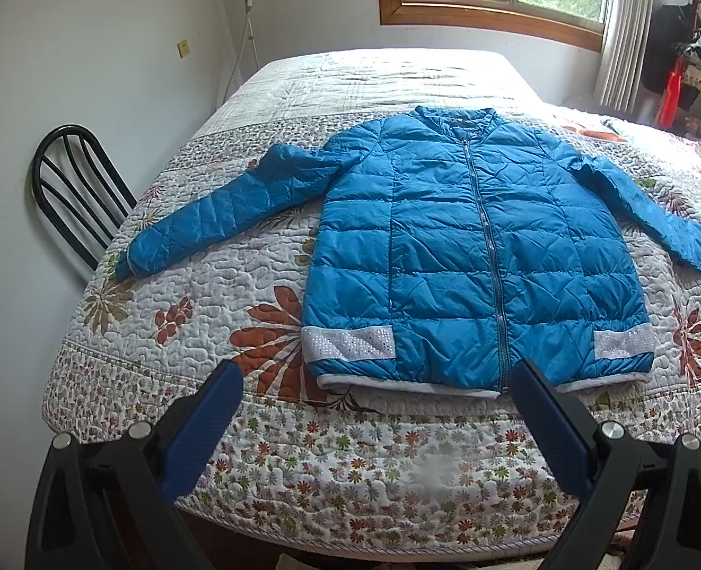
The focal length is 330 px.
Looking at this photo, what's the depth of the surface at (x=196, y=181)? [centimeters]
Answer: Around 60.5 centimeters.
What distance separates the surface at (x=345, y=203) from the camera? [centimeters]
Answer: Around 44.4 centimeters.
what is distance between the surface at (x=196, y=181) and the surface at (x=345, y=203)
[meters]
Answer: Around 0.371 meters.
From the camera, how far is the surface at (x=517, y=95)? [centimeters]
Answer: Around 68.2 centimeters.
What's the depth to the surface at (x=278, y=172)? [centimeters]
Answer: Around 50.7 centimeters.
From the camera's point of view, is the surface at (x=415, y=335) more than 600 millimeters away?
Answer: No.
